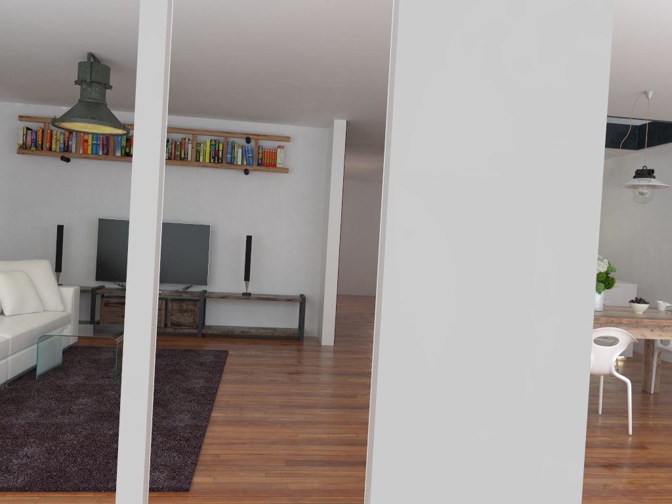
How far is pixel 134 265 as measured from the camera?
1.92 m

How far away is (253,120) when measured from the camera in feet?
22.1

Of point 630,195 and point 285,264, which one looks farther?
point 630,195

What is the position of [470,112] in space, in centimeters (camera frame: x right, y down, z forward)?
(47, -49, 205)

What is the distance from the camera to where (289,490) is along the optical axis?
2.71 meters

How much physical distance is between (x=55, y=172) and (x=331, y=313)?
11.5 ft

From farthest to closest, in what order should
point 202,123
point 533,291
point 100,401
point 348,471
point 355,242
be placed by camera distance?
point 355,242 → point 202,123 → point 100,401 → point 348,471 → point 533,291

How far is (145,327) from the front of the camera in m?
1.92

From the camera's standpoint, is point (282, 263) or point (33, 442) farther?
point (282, 263)

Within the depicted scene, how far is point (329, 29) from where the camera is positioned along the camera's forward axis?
3.69 meters

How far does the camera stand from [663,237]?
6.85 m

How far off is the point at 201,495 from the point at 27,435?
4.00ft

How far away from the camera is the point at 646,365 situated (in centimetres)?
513

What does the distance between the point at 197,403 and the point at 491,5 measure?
306 cm

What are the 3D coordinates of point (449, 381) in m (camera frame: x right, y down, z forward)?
(0.40, 0.46, 2.06)

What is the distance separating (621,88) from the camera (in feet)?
15.2

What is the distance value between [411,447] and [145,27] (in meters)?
1.68

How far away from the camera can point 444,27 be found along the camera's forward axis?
2.03 m

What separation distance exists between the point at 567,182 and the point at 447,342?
72cm

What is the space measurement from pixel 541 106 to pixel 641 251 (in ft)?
19.7

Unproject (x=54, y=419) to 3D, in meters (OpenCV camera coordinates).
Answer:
(-1.67, 0.99, 3.45)

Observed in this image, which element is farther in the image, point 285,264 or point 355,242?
point 355,242

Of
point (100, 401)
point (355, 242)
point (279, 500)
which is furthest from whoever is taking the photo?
point (355, 242)
